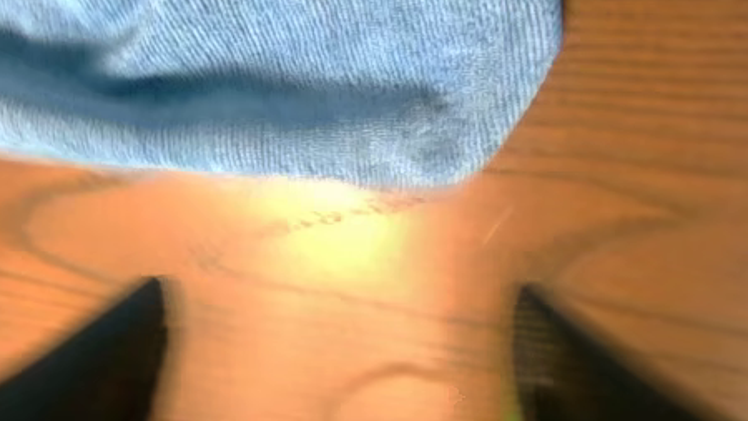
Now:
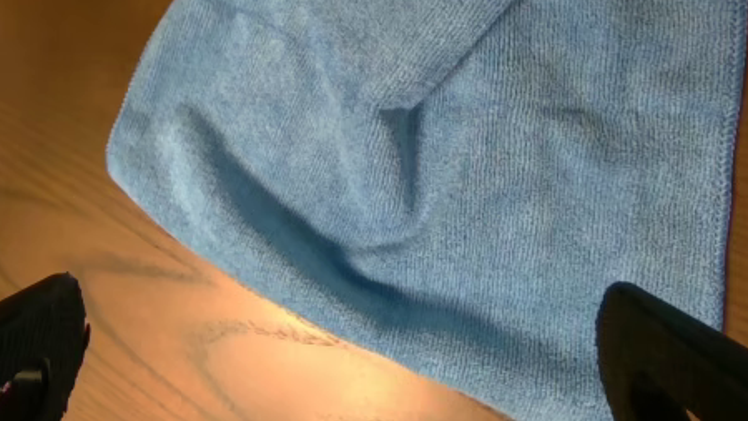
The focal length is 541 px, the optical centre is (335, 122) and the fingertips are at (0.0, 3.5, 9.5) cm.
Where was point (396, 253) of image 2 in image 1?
[130, 43]
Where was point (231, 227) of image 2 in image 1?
out of view
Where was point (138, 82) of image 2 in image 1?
out of view
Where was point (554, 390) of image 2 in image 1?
[378, 129]
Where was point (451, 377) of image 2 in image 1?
[250, 162]
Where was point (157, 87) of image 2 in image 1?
out of view
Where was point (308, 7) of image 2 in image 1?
out of view
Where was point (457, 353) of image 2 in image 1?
[248, 131]
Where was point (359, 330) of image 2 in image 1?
[117, 146]
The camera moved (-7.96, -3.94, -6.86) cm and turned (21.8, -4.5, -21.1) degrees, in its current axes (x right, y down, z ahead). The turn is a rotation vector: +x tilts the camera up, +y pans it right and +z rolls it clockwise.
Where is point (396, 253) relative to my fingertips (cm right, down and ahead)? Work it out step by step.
In image 1: (130, 43)
Lens distortion: small
Without the rotation = (130, 43) rotated by (-21.8, 4.5, 21.1) degrees = (181, 187)
Shift in x = 181 − 396 = -215 px
Pixels from centre = 181 − 335 = -154 px
Depth = (focal length × move right − pixels from centre × move ahead) ÷ shift = (541 × (-7.96) − (-154) × (-6.86)) ÷ (-215) = (-4306.36 − 1056.44) ÷ (-215) = -5362.8 ÷ (-215) = 24.9 cm
Right of the camera = (x − centre x) × depth ÷ focal length = (396 − 335) × 24.9 ÷ 541 = 2.8 cm
Down from the camera = (y − centre y) × depth ÷ focal length = (253 − 122) × 24.9 ÷ 541 = 6.0 cm
From the fingertips = (right, down, depth) − fingertips = (2.8, 6.0, 24.9) − (0.0, 3.5, 9.5) = (2.8, 2.5, 15.4) cm
Is that point where the fingertips would close? no
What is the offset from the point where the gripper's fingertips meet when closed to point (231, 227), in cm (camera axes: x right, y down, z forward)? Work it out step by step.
In image 1: out of view, so can't triangulate
Estimated depth ≈ 26.7 cm
Right of the camera = (x − centre x) × depth ÷ focal length = (231 − 335) × 26.7 ÷ 541 = -5.1 cm
Down from the camera = (y − centre y) × depth ÷ focal length = (227 − 122) × 26.7 ÷ 541 = 5.2 cm
From the fingertips = (right, down, depth) − fingertips = (-5.1, 5.2, 26.7) − (0.0, 3.5, 9.5) = (-5.1, 1.7, 17.2) cm
Is that point where the fingertips would close? no
